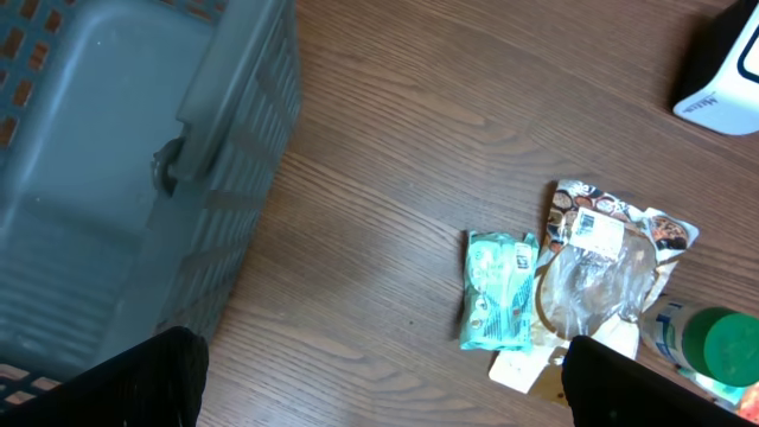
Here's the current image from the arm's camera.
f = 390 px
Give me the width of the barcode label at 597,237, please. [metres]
Side to side, the width of the barcode label at 597,237 is about 0.051 metres.
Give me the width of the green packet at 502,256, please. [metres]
Side to side, the width of the green packet at 502,256 is about 0.069 metres.
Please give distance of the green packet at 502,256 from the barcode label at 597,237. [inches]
The distance of the green packet at 502,256 from the barcode label at 597,237 is about 3.8 inches.
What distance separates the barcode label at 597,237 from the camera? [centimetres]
The camera is separated from the barcode label at 597,237 by 38.5 centimetres.
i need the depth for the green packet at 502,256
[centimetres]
The z-distance from the camera to the green packet at 502,256 is 39.1 centimetres.
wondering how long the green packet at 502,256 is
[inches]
At full length, the green packet at 502,256 measures close to 4.6 inches.
